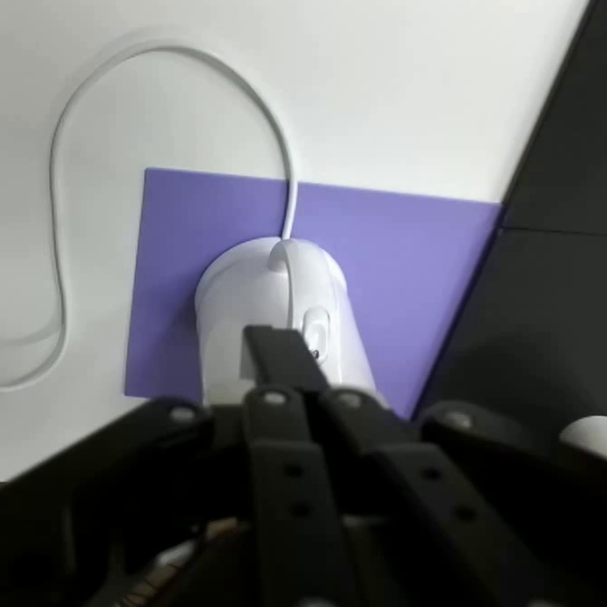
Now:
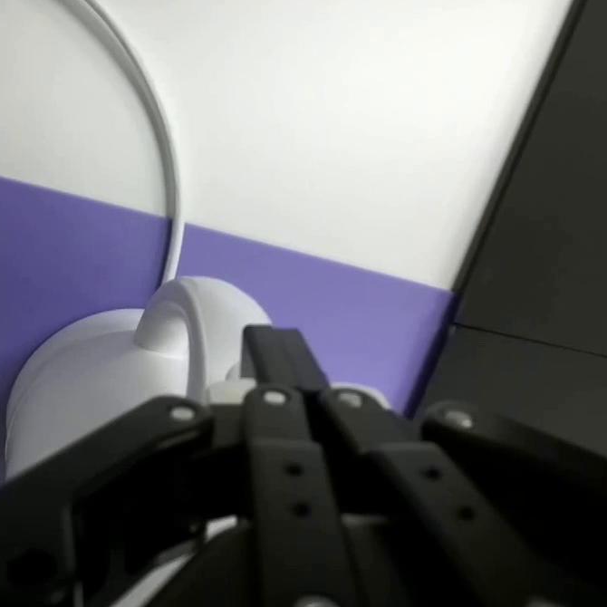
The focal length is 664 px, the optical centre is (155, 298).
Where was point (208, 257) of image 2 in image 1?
[315, 201]
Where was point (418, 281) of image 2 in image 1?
[472, 199]
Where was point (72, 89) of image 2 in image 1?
[218, 111]
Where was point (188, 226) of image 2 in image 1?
[300, 184]
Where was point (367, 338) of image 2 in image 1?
[435, 239]
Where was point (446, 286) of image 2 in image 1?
[496, 200]
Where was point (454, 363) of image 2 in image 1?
[504, 251]
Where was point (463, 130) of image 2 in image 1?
[503, 94]
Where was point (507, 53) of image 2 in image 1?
[538, 35]
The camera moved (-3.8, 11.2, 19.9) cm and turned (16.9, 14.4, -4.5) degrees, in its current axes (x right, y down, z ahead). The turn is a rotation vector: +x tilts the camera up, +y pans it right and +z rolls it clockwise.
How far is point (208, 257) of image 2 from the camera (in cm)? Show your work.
Same point in image 1: (315, 201)
Lens distortion: small
Without the rotation = (315, 201) rotated by (-16.9, -14.4, 4.5) degrees = (144, 405)
Shift in y = 405 − 257 = 148 px
Pixels from centre = 405 − 298 = 107 px
Depth = (focal length × move down − pixels from centre × move ahead) / shift = (664 × 11.2 − 107 × 19.9) / 148 = (7436.8 − 2129.3) / 148 = 5307.5 / 148 = 35.9 cm
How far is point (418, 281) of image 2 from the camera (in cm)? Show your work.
Same point in image 1: (472, 199)
Lens distortion: small
Without the rotation = (472, 199) rotated by (-16.9, -14.4, 4.5) degrees = (284, 414)
Shift in x = 284 − 418 = -134 px
Pixels from centre = 284 − 155 = 129 px
Depth = (focal length × move right − pixels from centre × move ahead) / shift = (664 × (-3.8) − 129 × 19.9) / (-134) = (-2523.2 − 2567.1) / (-134) = -5090.3 / (-134) = 38.0 cm
